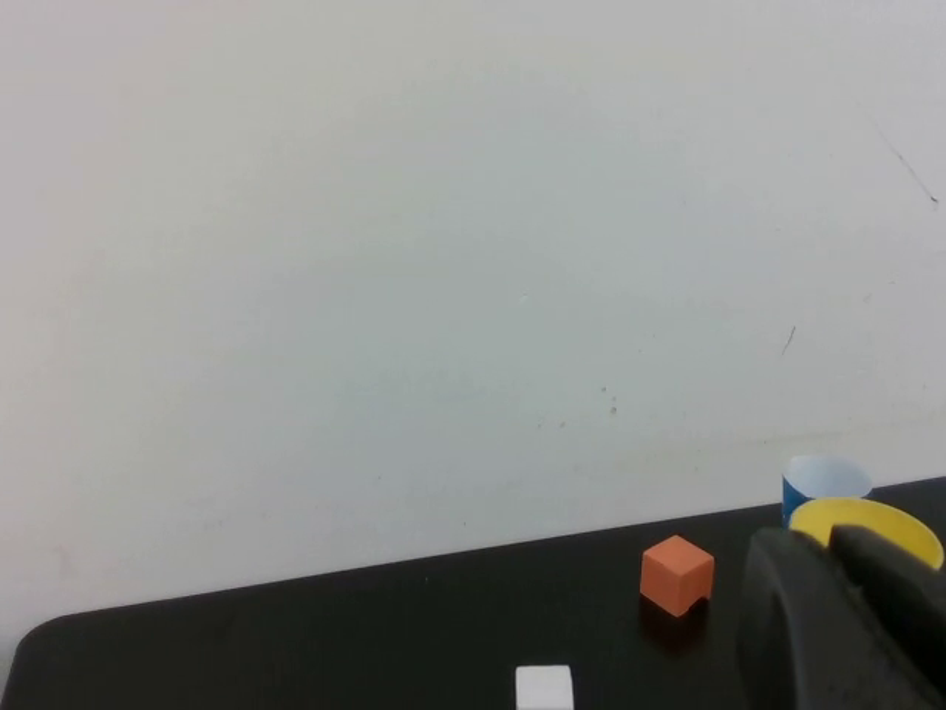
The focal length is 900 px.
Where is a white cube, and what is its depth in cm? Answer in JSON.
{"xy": [543, 687], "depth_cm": 53.8}
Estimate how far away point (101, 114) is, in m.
0.521
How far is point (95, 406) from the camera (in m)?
0.587
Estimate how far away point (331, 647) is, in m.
0.610
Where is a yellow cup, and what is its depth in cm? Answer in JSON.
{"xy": [813, 518], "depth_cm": 48.3}
